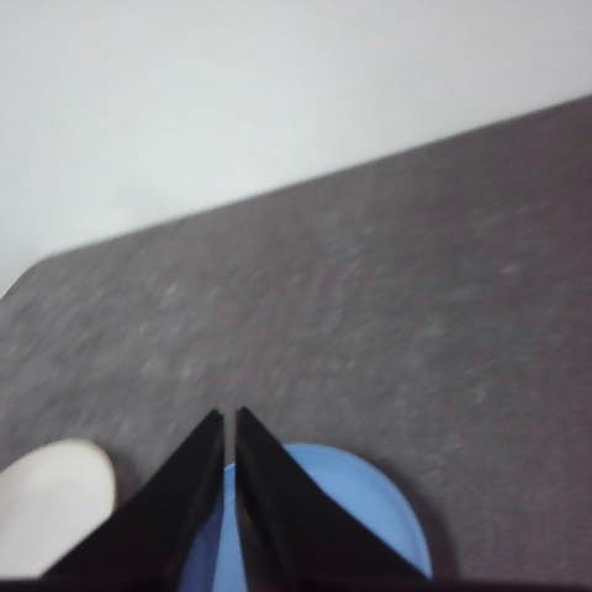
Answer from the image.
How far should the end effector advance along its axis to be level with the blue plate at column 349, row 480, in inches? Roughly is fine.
Still 8 in.
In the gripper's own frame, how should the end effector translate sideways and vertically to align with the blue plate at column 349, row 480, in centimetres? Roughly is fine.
The gripper should go 9 cm right and 19 cm down.
